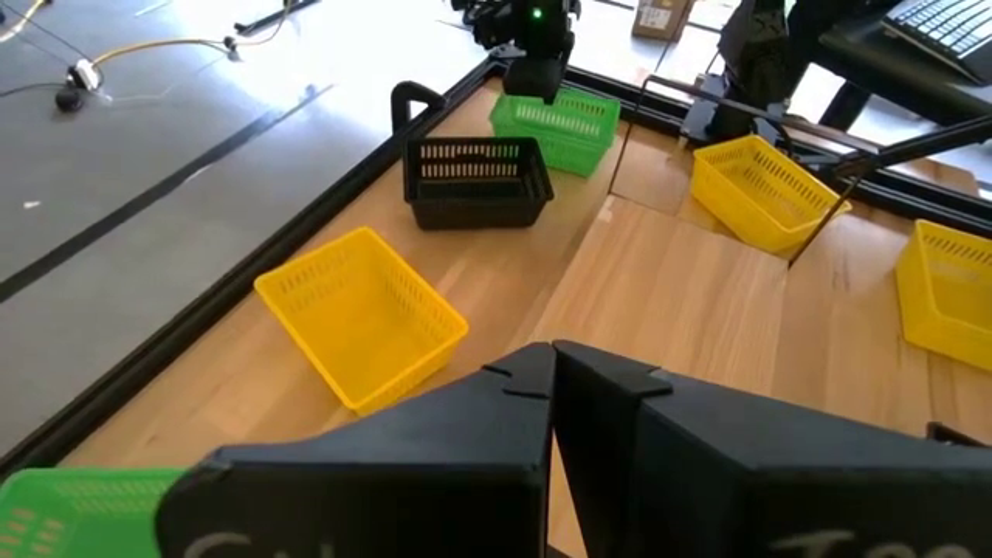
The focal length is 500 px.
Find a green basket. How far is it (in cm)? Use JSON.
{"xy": [577, 154], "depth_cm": 63.6}
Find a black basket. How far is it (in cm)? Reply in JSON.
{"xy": [476, 183], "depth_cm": 60.6}
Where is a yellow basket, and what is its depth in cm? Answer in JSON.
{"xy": [377, 330], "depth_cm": 45.9}
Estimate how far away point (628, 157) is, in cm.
68.5
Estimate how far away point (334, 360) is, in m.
0.434
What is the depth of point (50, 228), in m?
1.546
